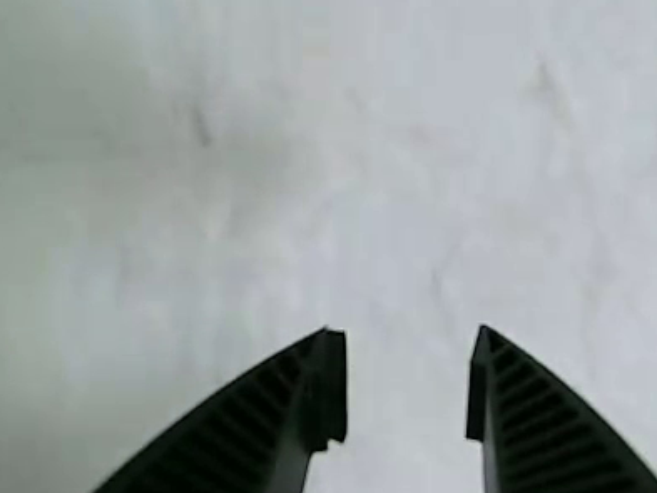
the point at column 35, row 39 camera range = 16.4 centimeters
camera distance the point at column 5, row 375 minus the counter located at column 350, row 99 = 2.6 centimeters
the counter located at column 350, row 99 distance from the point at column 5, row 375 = 10.7 centimeters
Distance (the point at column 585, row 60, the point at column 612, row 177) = 2.6 centimeters
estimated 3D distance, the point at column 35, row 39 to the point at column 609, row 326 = 14.2 centimeters
